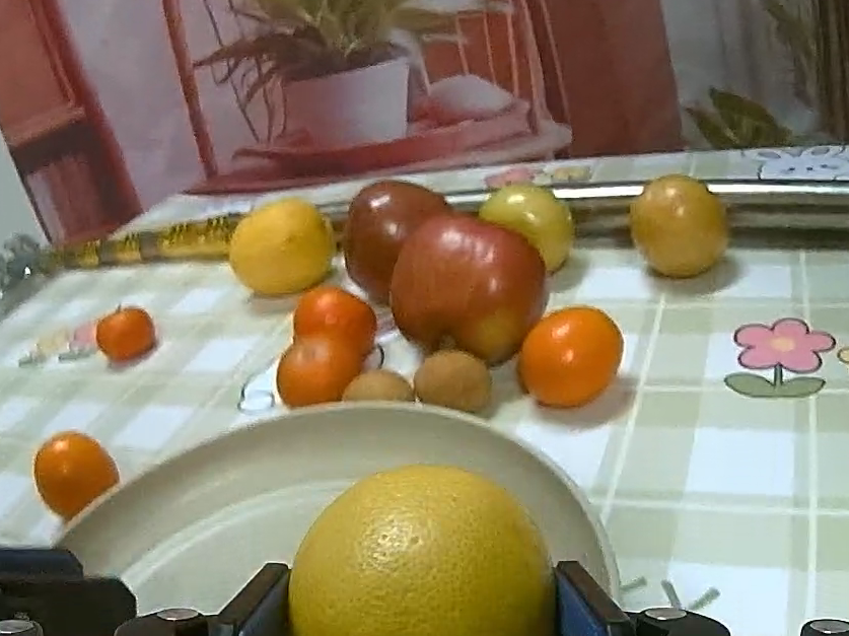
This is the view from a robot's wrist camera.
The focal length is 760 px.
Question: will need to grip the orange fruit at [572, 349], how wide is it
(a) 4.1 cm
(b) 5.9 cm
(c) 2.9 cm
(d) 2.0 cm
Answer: a

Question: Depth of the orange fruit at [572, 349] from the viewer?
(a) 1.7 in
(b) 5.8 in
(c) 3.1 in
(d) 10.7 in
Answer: d

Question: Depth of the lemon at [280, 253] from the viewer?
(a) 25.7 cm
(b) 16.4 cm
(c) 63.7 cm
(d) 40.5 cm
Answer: d

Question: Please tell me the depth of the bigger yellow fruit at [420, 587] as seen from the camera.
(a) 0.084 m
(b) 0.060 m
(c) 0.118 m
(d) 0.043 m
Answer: c

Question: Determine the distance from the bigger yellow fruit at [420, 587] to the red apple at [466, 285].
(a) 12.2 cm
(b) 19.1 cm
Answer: b

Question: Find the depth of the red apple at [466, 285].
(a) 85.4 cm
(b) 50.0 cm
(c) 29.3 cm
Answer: c

